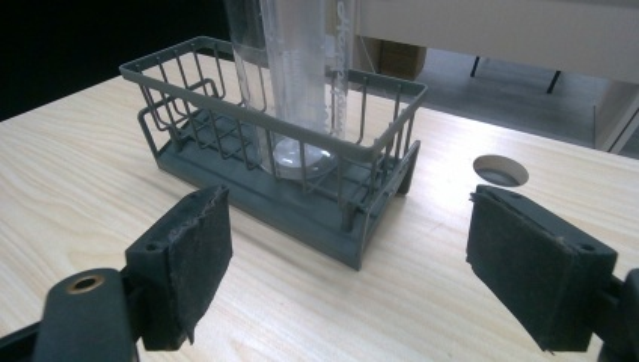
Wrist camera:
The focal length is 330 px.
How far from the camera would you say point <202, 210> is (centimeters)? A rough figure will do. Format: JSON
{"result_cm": 8}
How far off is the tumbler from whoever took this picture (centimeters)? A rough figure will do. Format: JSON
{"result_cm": 19}
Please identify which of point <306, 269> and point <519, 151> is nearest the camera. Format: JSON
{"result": "point <306, 269>"}
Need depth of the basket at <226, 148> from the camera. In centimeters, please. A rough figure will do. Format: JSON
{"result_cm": 31}
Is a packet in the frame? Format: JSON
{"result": false}
